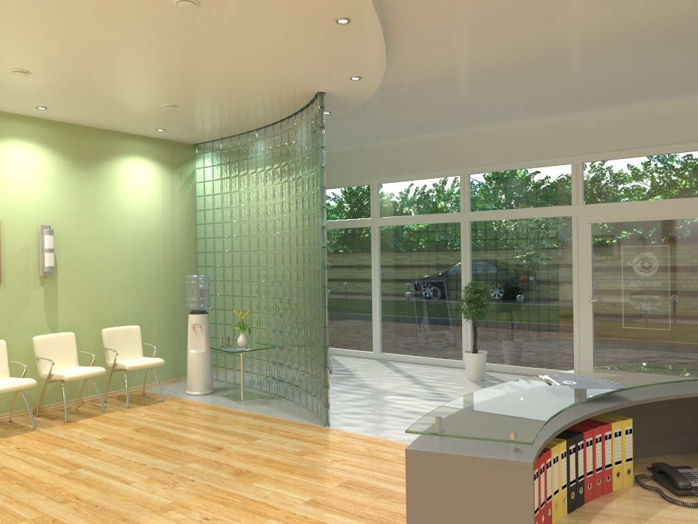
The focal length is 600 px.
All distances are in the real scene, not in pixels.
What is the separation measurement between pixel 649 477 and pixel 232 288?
20.7 ft

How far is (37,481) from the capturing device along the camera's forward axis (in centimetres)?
469

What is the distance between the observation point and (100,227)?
24.7 feet

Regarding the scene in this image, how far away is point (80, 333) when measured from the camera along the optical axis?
7295mm

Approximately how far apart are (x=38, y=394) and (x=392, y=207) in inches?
224

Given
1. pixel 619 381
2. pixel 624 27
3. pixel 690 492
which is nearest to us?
pixel 690 492

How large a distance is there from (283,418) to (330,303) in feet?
14.3

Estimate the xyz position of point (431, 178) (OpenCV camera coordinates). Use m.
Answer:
(1.28, -1.30, 9.40)

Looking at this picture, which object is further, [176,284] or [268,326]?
[176,284]

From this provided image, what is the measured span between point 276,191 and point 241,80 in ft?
6.47

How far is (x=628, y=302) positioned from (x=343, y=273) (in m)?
4.57

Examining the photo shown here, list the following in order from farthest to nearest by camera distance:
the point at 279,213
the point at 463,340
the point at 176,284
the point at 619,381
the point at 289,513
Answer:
the point at 463,340 → the point at 176,284 → the point at 279,213 → the point at 289,513 → the point at 619,381

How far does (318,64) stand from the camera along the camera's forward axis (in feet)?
17.0

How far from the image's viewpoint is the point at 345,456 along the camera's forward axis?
516 cm

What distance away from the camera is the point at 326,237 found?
19.9 feet

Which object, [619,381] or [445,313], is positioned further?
[445,313]

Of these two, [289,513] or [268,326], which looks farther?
[268,326]

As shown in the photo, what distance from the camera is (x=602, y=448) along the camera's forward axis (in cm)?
246

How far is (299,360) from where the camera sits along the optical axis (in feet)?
22.8

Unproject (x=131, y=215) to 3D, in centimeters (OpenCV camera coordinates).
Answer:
(-283, -61, 786)

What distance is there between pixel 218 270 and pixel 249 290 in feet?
2.42

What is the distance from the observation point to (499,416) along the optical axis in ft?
6.86

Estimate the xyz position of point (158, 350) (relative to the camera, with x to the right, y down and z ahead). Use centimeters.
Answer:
(-258, 119, 818)
